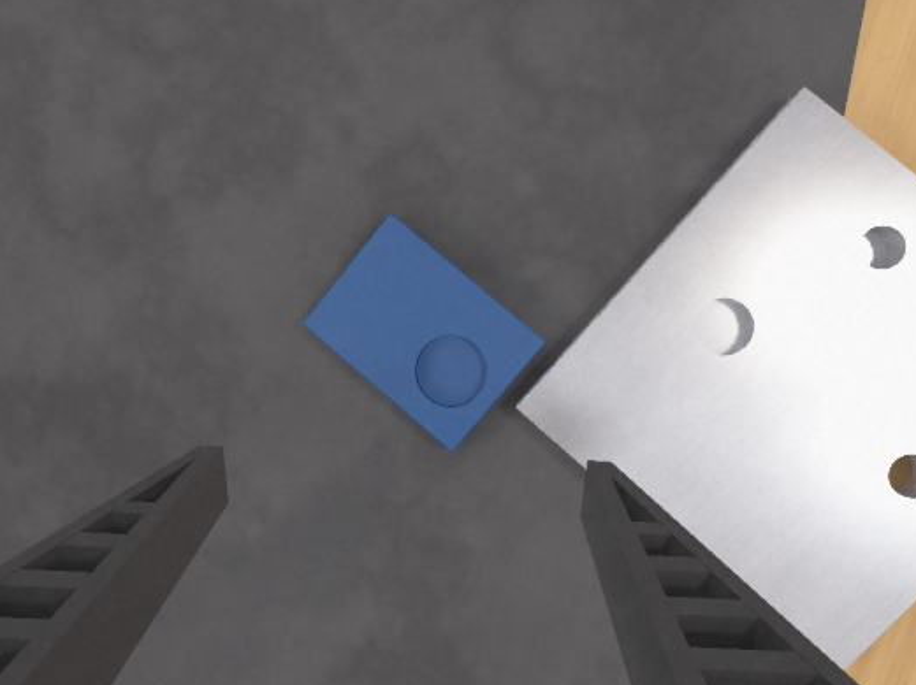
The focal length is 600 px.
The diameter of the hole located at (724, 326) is 2 cm.
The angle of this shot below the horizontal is 84°.
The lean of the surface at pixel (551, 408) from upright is 90°.
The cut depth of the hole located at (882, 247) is 1 cm.
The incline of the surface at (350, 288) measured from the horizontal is 0°.
